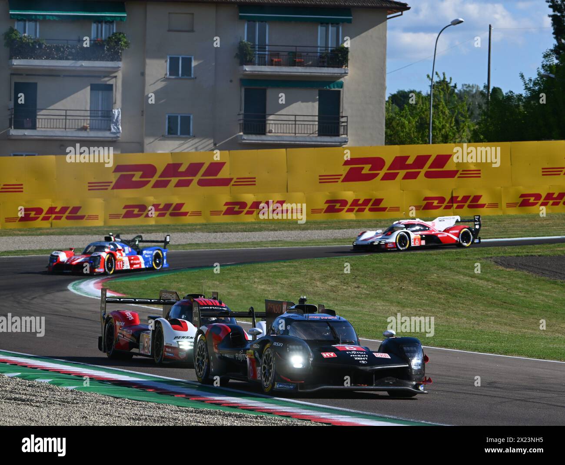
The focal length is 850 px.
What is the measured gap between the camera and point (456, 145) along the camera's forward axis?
120 ft

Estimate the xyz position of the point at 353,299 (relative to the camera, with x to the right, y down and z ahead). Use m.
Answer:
(1.94, 1.84, 23.27)

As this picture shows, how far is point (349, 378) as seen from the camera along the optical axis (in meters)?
9.80

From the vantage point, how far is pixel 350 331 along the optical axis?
1096 centimetres

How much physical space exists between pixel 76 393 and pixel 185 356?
307 cm

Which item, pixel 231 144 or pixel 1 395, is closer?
pixel 1 395

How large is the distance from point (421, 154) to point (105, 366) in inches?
1035

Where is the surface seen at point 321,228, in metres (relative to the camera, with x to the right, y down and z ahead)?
(1.71, -0.19, 36.88)

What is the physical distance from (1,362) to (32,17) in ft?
121

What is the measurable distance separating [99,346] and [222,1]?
35509mm

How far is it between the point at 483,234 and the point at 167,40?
2131 centimetres

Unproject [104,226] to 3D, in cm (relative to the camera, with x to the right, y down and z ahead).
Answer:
(-746, -26, 3559)

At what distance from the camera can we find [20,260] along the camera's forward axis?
96.4 ft

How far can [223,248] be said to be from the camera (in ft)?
109

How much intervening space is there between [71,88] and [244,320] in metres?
31.0

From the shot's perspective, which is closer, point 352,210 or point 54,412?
point 54,412

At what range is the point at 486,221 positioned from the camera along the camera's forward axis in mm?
37156

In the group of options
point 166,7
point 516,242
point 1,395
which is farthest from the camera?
point 166,7

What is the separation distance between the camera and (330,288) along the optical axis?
24.5m

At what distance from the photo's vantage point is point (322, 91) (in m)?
47.9

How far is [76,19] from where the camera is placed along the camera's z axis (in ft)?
151
